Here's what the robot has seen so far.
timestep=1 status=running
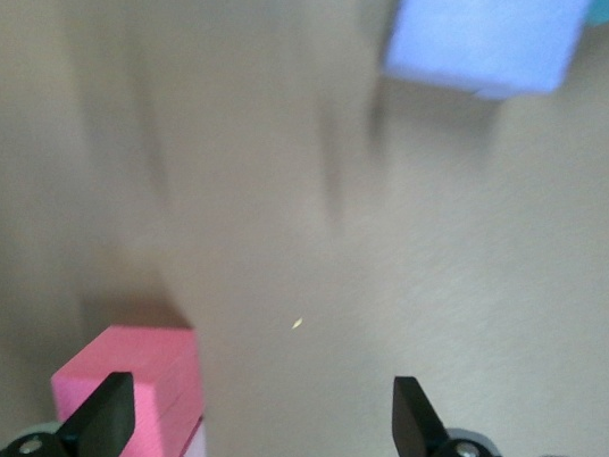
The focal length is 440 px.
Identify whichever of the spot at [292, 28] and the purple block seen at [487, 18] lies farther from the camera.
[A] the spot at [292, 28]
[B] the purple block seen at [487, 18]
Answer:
[A]
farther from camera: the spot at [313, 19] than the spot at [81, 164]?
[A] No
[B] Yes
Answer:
[A]
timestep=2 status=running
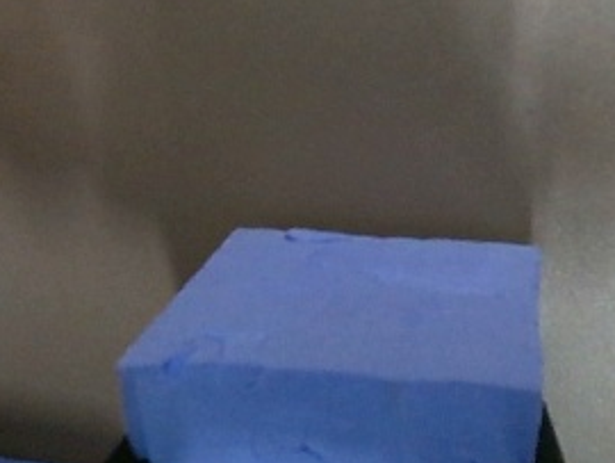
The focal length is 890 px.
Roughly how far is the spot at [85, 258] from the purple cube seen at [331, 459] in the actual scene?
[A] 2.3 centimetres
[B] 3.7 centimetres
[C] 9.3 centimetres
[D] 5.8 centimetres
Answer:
[C]
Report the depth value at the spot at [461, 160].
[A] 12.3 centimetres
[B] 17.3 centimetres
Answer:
[B]
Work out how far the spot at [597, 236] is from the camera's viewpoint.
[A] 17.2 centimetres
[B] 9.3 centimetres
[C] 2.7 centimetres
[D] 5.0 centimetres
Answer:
[A]
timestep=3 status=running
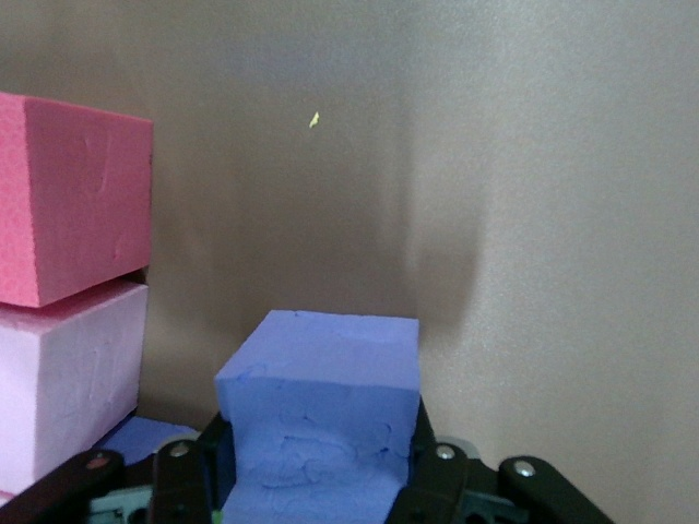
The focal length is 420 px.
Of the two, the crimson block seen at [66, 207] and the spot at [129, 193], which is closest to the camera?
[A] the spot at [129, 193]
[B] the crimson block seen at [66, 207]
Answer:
[B]
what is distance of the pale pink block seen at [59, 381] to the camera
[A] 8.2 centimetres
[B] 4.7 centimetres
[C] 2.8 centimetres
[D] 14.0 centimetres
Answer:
[D]
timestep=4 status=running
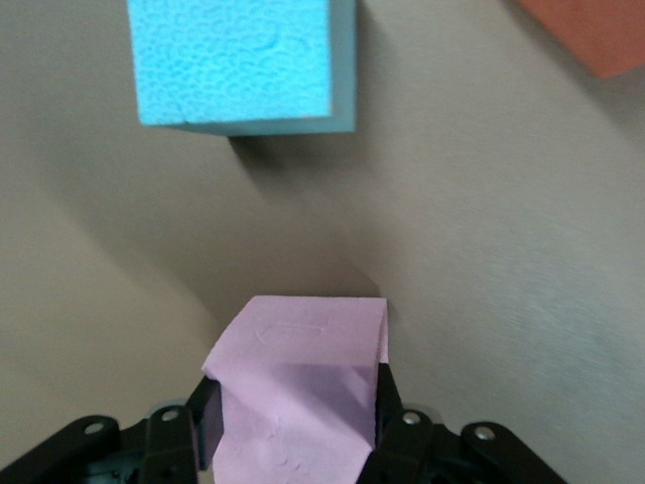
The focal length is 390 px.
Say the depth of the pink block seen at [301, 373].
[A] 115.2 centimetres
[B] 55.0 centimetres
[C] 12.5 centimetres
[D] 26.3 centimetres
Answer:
[C]
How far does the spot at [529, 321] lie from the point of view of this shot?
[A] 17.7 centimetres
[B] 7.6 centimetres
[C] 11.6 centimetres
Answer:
[A]
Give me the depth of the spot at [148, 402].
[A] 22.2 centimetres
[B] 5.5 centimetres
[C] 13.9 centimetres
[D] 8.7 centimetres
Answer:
[A]
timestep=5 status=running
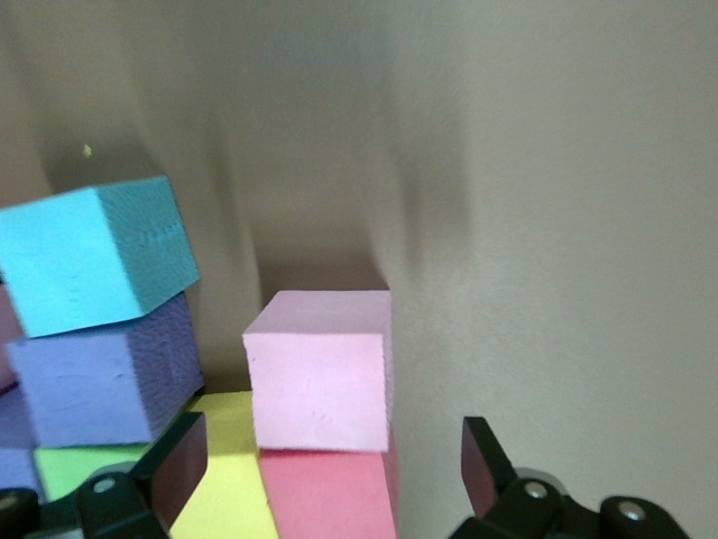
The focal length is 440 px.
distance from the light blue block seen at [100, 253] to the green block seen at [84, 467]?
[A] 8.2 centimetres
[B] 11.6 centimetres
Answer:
[B]
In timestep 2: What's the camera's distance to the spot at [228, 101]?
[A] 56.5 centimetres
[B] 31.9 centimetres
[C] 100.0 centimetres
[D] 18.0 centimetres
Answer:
[D]
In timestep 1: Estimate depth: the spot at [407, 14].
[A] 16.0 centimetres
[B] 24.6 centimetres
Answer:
[A]
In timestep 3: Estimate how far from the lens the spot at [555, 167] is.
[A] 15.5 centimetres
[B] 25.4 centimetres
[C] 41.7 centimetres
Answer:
[A]
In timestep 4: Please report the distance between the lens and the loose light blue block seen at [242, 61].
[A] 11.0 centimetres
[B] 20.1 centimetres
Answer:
[A]
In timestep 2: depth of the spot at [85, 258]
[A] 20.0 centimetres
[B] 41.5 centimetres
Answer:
[A]
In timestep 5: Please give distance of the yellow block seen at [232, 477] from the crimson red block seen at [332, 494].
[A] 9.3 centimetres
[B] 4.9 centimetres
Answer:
[B]
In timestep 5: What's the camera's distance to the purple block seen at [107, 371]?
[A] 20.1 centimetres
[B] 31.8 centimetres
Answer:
[A]
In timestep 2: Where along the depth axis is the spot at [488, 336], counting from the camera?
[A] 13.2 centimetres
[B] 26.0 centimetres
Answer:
[A]
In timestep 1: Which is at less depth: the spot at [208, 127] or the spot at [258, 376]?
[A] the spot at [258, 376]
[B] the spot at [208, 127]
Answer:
[B]
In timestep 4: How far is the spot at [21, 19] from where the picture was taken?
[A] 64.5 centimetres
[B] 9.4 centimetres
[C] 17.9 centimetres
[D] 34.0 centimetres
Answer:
[C]
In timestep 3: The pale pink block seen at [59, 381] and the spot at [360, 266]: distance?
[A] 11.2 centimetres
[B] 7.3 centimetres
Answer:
[A]
